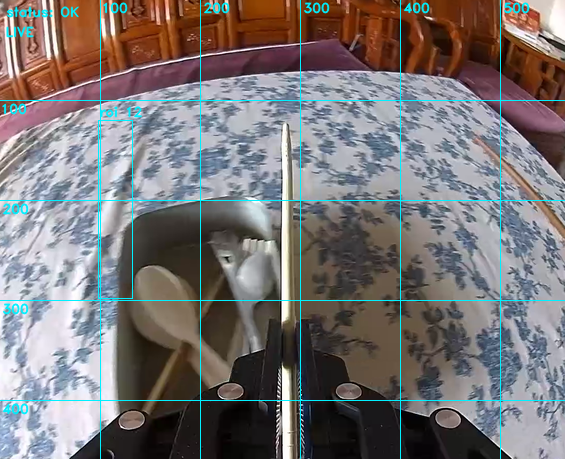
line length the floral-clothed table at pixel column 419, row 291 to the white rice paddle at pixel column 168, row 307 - 0.214 m
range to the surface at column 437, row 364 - 0.220 m
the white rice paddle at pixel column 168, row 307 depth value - 0.218 m
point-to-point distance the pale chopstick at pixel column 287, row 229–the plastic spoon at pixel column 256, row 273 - 0.113 m
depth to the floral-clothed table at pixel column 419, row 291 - 0.267 m
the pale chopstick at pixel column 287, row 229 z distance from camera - 0.151 m
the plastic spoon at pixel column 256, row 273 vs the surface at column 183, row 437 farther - the plastic spoon at pixel column 256, row 273
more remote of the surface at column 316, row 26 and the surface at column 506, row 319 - the surface at column 316, row 26
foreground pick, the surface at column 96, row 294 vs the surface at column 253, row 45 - the surface at column 96, row 294
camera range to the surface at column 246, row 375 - 0.087 m
